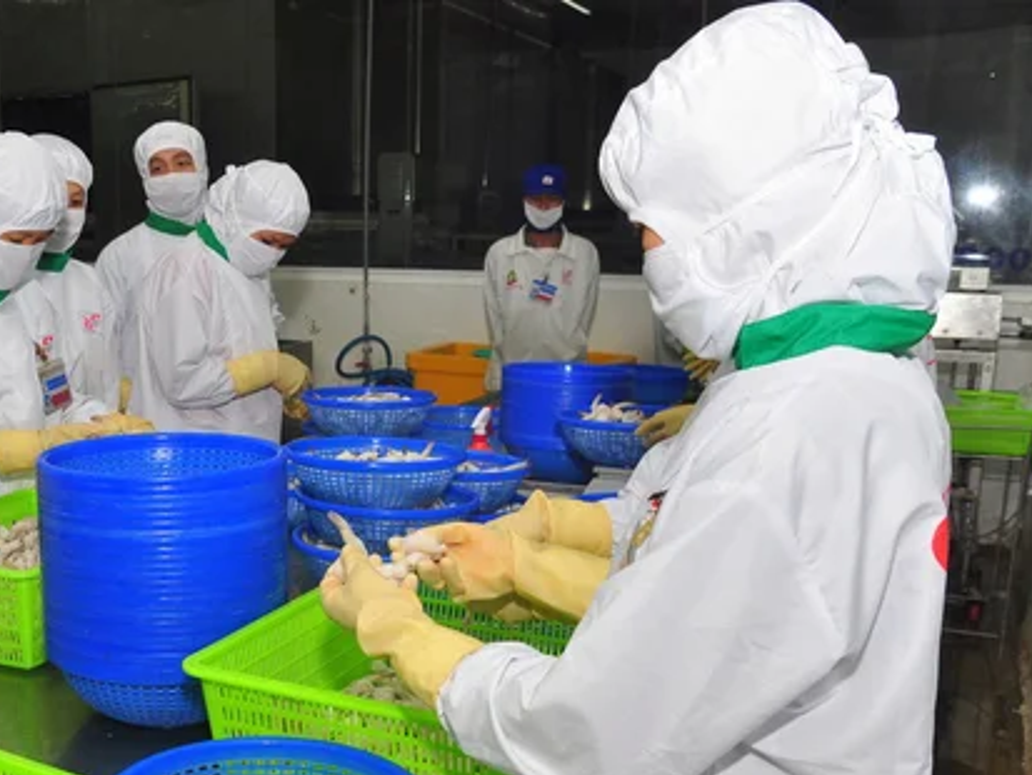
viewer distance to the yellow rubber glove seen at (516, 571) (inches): 68.4
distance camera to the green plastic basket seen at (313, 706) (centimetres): 162.0
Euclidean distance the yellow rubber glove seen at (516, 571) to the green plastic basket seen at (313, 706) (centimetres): 26.8
